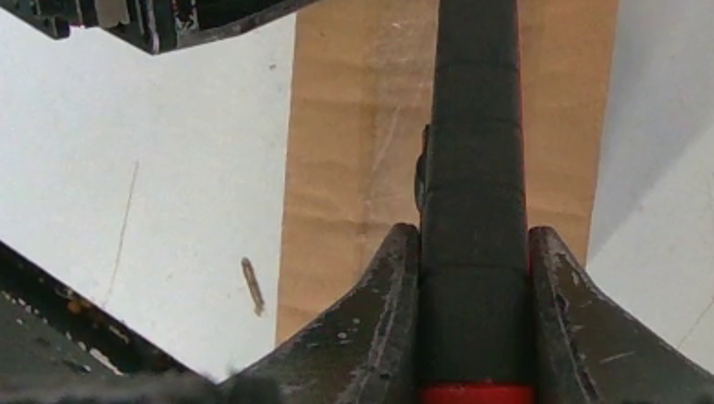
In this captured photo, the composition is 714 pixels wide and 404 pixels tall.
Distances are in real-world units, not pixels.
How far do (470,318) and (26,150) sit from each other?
33.8 cm

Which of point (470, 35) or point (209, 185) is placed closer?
point (470, 35)

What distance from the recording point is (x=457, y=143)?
127mm

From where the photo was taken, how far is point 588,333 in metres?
0.096

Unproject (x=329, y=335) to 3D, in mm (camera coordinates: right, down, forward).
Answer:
(-3, 17, 101)

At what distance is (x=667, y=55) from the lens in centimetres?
33.4

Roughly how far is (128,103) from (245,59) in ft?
0.198

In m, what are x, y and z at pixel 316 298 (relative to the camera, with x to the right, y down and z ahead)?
(-0.012, 0.031, 0.259)

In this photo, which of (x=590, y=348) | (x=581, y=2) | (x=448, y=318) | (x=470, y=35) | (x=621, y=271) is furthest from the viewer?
(x=621, y=271)

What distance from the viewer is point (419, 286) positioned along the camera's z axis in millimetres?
121

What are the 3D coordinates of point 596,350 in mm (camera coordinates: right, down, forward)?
(28, 18, 91)

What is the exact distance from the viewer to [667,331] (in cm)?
36.2

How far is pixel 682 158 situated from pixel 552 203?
13.7 centimetres

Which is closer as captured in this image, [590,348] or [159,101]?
[590,348]

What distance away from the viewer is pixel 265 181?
38.3 cm

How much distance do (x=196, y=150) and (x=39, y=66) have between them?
8.3 centimetres

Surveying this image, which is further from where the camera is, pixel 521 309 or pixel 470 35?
pixel 470 35

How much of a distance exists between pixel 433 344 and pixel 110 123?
309 millimetres

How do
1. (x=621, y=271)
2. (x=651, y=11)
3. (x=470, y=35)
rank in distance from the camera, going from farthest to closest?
(x=621, y=271)
(x=651, y=11)
(x=470, y=35)

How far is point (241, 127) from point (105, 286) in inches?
4.19

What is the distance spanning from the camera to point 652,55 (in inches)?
13.21

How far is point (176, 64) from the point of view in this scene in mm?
379

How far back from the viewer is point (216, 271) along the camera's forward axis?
1.305 ft
